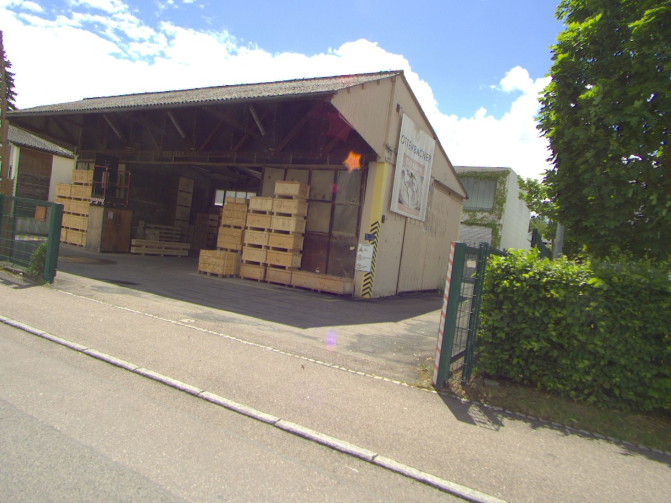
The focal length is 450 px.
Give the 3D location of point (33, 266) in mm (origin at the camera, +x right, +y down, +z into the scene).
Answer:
(-7005, 323, 10299)

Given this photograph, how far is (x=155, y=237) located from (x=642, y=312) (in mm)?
23298

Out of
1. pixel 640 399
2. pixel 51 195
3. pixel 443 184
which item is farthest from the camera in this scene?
pixel 51 195

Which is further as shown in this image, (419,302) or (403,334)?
(419,302)

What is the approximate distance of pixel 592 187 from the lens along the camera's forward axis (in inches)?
274

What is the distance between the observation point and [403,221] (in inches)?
659

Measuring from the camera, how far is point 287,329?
822 cm

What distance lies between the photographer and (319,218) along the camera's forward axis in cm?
1593

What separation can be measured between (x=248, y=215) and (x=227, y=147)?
386cm

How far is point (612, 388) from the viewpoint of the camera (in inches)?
207

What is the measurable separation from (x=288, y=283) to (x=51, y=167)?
1972 centimetres

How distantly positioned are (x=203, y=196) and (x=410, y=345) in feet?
86.3

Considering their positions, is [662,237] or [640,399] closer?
[640,399]

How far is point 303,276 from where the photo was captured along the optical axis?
50.4 ft

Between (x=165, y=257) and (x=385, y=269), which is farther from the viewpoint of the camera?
(x=165, y=257)

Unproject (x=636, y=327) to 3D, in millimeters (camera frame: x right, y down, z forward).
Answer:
(3337, 817, 5091)

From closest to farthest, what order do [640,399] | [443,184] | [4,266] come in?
[640,399] → [4,266] → [443,184]

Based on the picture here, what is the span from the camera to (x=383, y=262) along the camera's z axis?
51.5 ft

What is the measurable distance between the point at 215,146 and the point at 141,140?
5030 millimetres

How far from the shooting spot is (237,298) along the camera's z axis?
37.4ft

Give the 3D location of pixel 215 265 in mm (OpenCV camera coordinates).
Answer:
(-4284, 493, 16040)

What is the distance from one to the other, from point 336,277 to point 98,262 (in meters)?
8.89

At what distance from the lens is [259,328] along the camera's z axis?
7.99m
